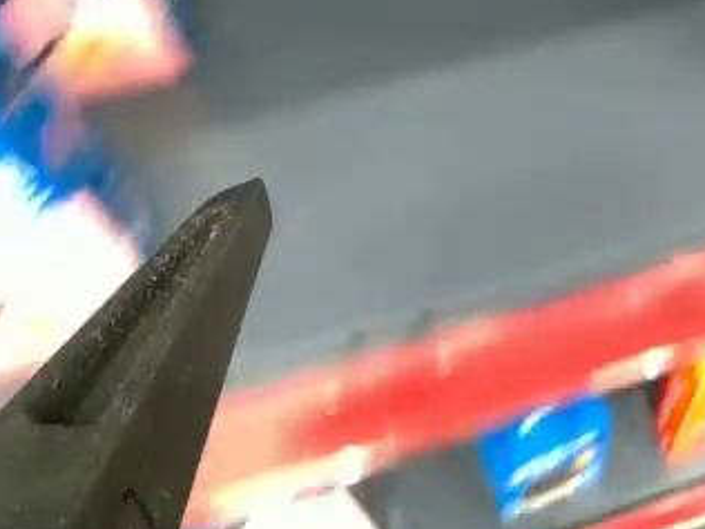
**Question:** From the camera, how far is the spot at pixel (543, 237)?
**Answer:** About 0.261 m

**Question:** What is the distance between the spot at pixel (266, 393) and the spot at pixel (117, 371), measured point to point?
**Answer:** About 0.165 m

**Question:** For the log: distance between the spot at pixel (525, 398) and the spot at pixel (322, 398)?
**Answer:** About 0.072 m

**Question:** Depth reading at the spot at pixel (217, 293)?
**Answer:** About 0.108 m

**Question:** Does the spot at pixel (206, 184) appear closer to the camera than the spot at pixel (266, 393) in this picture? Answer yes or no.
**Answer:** No

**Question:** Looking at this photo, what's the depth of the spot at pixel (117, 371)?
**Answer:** About 0.092 m

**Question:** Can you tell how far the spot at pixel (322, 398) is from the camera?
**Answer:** About 0.255 m

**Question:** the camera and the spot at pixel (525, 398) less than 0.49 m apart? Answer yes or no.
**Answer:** Yes

